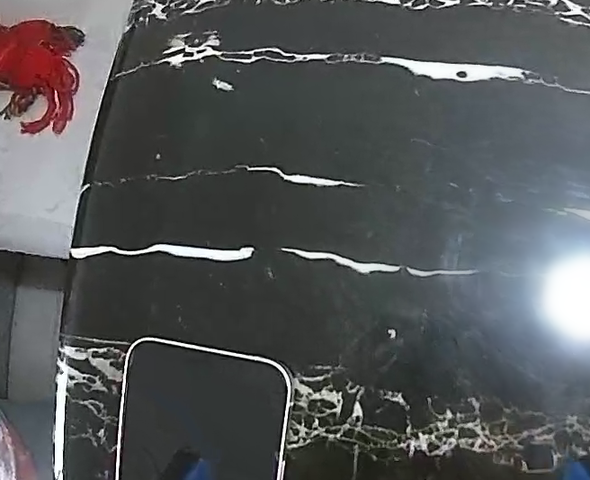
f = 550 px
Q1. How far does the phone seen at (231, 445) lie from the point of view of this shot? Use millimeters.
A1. 203

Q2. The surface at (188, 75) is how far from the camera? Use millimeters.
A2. 248

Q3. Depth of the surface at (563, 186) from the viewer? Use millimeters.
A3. 198

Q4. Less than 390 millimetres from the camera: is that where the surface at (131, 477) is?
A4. yes

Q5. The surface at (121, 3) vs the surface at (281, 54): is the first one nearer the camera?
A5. no

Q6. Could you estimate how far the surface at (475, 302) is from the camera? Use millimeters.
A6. 198

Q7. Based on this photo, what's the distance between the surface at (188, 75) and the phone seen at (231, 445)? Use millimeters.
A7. 163

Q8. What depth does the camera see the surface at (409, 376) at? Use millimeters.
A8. 199

